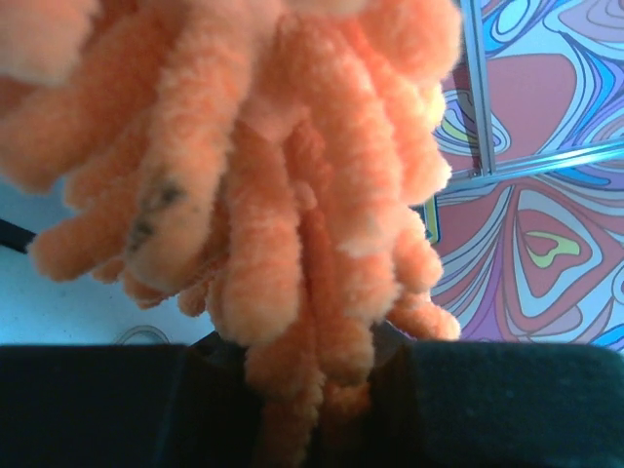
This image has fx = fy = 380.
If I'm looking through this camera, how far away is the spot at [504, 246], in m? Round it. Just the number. 0.86
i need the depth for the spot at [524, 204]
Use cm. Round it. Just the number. 89
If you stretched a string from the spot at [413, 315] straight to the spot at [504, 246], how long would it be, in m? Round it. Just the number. 0.87
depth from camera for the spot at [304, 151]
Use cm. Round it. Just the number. 7
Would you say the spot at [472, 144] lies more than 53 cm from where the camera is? yes
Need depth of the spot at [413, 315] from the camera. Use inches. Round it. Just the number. 4
